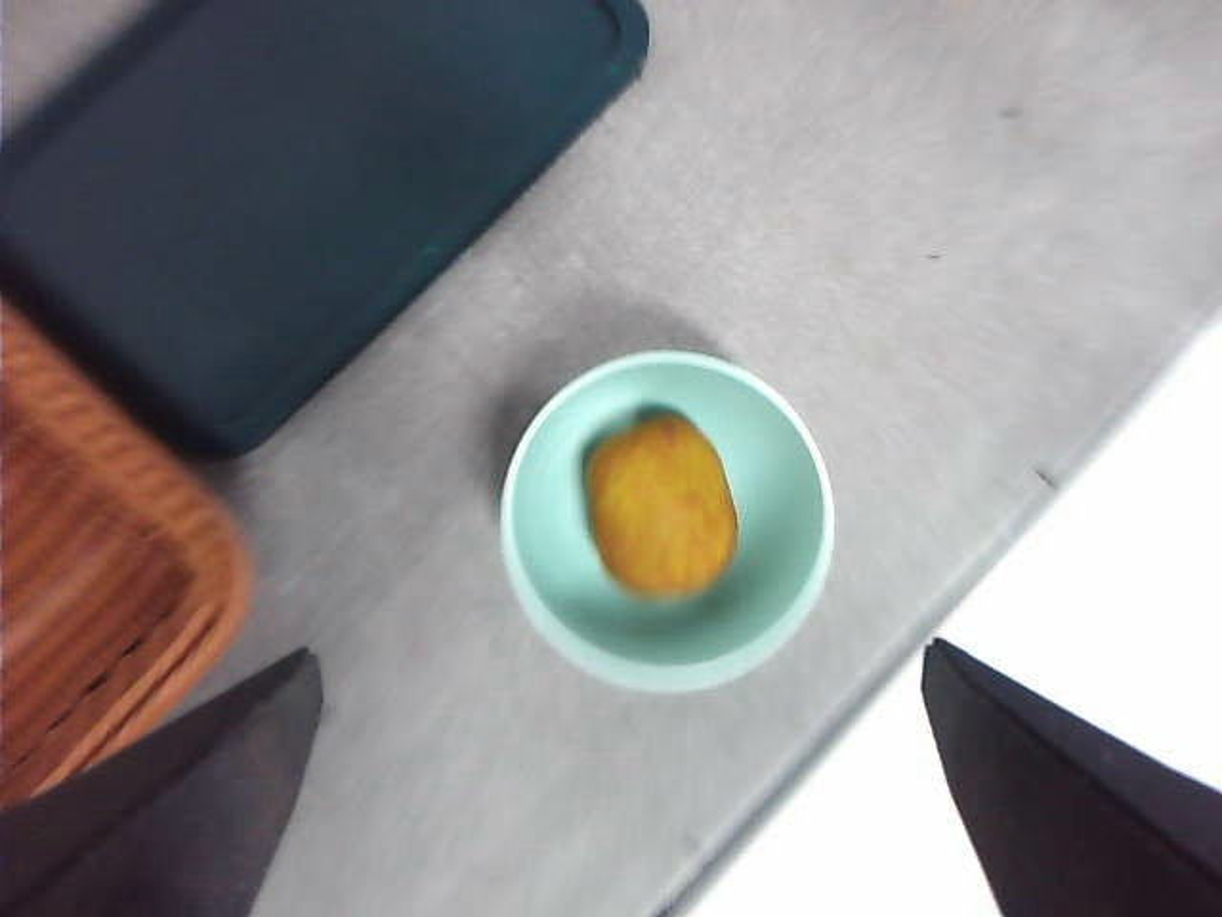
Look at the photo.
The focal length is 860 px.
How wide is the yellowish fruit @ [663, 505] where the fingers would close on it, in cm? I'd estimate 5 cm.
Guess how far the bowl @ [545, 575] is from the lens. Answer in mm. It's 327 mm away.
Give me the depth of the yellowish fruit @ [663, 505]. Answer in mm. It's 324 mm away.
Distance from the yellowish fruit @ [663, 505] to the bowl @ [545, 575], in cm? roughly 5 cm
